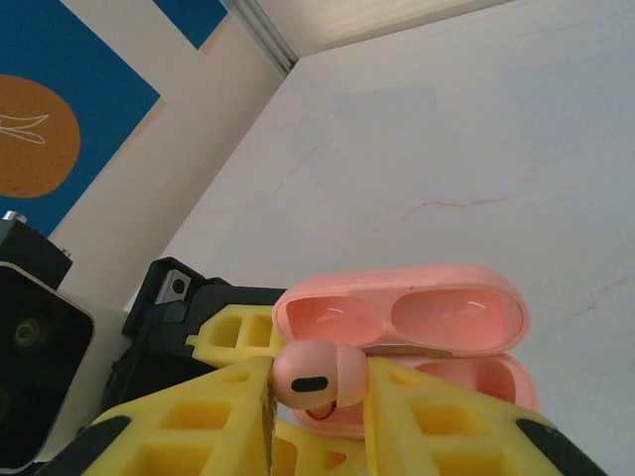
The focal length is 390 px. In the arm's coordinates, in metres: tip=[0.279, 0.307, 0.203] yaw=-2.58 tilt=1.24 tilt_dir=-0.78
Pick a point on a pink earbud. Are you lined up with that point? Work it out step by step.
Pink earbud: pixel (319, 373)
Spot straight below the gripper: (321, 377)
Gap right in the image ~ 0.008 m
Gap up in the image ~ -0.004 m
Image right, in the arm's axes = (cos(yaw), sin(yaw)) = (cos(-2.58), sin(-2.58)) = (-0.846, -0.533)
Image up, in the arm's axes = (-sin(yaw), cos(yaw)) = (0.533, -0.846)
Move = gap right * image right + gap up * image up = 0.008 * (-0.846, -0.533) + (-0.004) * (0.533, -0.846) = (-0.009, -0.001) m
Target = tip + move = (0.279, 0.307) + (-0.009, -0.001) = (0.270, 0.306) m
Distance to move = sqrt((-0.009)**2 + (-0.001)**2) = 0.009 m
Lined up (within 0.02 m)? 0.009 < 0.02, so yes
